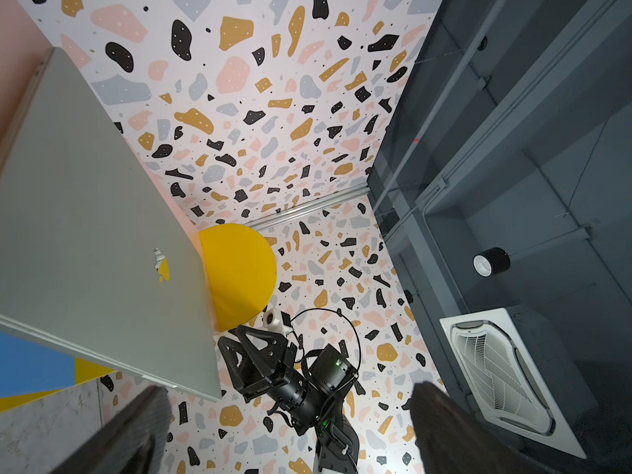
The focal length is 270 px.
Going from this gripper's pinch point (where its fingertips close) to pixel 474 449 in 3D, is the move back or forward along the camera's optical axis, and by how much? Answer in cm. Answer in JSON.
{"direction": "back", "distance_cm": 2.8}

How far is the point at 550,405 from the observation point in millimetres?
1710

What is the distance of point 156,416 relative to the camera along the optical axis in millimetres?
79

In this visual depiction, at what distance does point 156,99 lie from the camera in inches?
15.66

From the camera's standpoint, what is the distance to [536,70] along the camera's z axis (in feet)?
5.763

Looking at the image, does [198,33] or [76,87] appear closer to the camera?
[76,87]

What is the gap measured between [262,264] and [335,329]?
426 mm

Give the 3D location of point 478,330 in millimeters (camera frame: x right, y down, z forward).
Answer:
(1210, 666, 2112)

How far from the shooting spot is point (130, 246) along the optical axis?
0.206 meters

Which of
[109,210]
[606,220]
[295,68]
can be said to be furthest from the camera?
[606,220]

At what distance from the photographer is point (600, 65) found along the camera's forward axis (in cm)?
164.8

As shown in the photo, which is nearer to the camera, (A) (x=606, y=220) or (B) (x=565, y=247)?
(A) (x=606, y=220)

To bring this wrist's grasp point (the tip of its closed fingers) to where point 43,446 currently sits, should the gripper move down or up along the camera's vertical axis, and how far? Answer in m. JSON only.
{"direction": "down", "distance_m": 0.326}

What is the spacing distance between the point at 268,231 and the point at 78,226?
28.69 inches

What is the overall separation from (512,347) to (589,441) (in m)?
0.547

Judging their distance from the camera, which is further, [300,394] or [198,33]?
[300,394]

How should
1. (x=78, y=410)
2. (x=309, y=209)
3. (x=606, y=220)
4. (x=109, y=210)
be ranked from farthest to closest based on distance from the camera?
1. (x=606, y=220)
2. (x=309, y=209)
3. (x=78, y=410)
4. (x=109, y=210)

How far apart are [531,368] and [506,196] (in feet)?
4.255

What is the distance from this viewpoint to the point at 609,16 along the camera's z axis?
4.712 ft

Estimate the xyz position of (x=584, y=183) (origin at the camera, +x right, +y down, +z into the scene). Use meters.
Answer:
(1.743, -0.322, 1.935)

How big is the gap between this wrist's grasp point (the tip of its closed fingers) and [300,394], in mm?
357

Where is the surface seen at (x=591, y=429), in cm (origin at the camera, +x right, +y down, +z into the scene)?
(159.6, 105.2, 167.2)

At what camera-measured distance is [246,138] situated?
1.789ft

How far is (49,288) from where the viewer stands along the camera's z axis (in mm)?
117

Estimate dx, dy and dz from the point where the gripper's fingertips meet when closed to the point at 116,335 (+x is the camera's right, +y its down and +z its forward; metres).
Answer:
(-0.118, 0.005, 0.063)

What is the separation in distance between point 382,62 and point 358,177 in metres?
0.368

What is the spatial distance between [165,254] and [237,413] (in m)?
0.630
